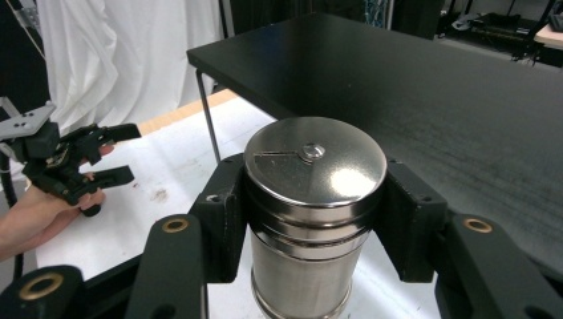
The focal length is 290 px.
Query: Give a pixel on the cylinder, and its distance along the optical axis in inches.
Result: (311, 213), 2.8 in
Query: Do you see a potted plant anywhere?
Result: No.
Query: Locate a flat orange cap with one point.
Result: I can't see the flat orange cap here.
